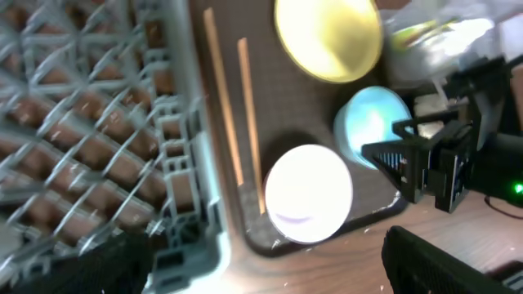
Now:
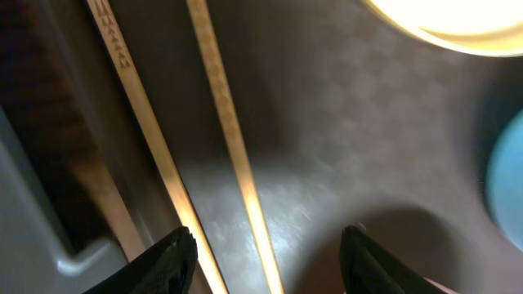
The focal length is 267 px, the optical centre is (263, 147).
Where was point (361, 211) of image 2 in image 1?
[286, 129]
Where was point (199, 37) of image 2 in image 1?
[239, 58]
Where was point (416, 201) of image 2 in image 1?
[306, 130]
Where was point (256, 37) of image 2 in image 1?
[256, 62]
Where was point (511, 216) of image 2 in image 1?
[340, 142]
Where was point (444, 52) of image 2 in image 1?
[316, 80]
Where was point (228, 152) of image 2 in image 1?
[242, 95]
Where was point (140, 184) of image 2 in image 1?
[211, 99]
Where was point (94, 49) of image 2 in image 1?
[206, 53]
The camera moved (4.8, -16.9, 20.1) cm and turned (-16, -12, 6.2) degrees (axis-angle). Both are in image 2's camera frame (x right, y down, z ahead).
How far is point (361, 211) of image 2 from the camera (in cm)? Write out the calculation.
In image 1: (286, 129)
Lens distortion: small
Corrected for the turn = (286, 129) rotated by (16, 12, -6.2) degrees = (341, 42)
Shift in y = 42 - 211 = -169 px
Pixels from centre = 42 - 147 = -105 px
Depth = (focal length * move down - pixels from centre * move ahead) / shift = (267 * (-16.9) - (-105) * 20.1) / (-169) = (-4512.3 - (-2110.5)) / (-169) = -2401.8 / (-169) = 14.2 cm
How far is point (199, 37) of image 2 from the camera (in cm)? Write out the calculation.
In image 1: (239, 58)
Lens distortion: small
Corrected for the turn = (239, 58) rotated by (16, 12, -6.2) degrees = (281, -35)
Shift in x = 281 - 199 = 82 px
Pixels from centre = 281 - 263 = 18 px
Depth = (focal length * move right - pixels from centre * move ahead) / shift = (267 * 4.8 - 18 * 20.1) / 82 = (1281.6 - 361.8) / 82 = 919.8 / 82 = 11.2 cm
